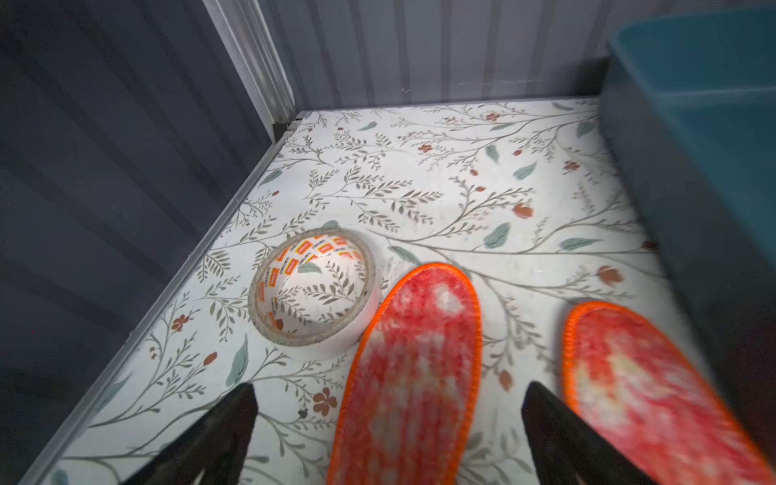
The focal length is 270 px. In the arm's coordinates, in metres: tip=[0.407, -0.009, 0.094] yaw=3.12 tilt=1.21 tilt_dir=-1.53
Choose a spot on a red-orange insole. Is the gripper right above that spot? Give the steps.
Red-orange insole: pixel (410, 357)
Where the gripper would land: (406, 432)
Offset right in the image ≈ 0.004 m
Offset up in the image ≈ 0.036 m
Image right, in the arm's axes = (cos(yaw), sin(yaw)) = (cos(3.12), sin(3.12)) = (-1.000, 0.022)
Image up, in the arm's axes = (-sin(yaw), cos(yaw)) = (-0.022, -1.000)
Move = offset right * image right + offset up * image up = 0.004 * (-1.000, 0.022) + 0.036 * (-0.022, -1.000) = (-0.005, -0.036) m
Goal = tip + move = (0.407, -0.009) + (-0.005, -0.036) = (0.402, -0.045) m
Distance to move = sqrt((-0.005)^2 + (-0.036)^2) = 0.036 m
Lined up (within 0.02 m)? 0.036 >= 0.02, so no
